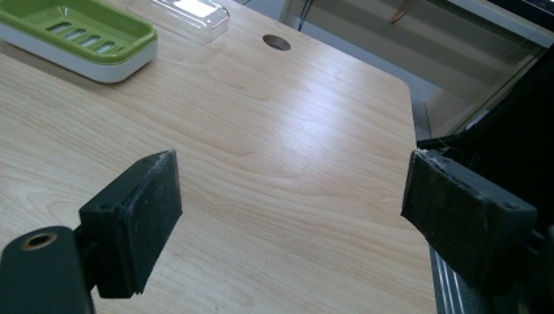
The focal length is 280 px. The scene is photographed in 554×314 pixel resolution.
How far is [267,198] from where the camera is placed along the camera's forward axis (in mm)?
254

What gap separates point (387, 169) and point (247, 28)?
326 millimetres

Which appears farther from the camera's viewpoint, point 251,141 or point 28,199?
point 251,141

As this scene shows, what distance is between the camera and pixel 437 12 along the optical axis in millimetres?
1187

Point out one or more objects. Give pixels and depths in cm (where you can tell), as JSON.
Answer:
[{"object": "soap dish", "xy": [79, 39]}, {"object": "lid", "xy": [179, 16], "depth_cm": 38.5}]

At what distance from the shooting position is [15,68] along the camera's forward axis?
0.868 ft

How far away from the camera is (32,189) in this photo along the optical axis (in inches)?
7.79

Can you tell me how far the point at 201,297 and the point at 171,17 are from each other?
39.8cm

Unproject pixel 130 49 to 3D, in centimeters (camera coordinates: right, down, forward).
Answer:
(-14.4, -10.7, 27.9)

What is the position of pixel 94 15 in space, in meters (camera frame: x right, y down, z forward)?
(-0.207, -0.163, 0.321)

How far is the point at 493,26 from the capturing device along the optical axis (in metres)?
1.17

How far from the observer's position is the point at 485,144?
112.9 cm

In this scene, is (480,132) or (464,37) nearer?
(480,132)

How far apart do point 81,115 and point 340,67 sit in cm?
38.2

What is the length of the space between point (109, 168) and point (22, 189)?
54 mm

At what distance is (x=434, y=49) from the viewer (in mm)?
1293

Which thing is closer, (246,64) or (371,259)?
(371,259)

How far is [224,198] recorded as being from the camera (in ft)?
0.79
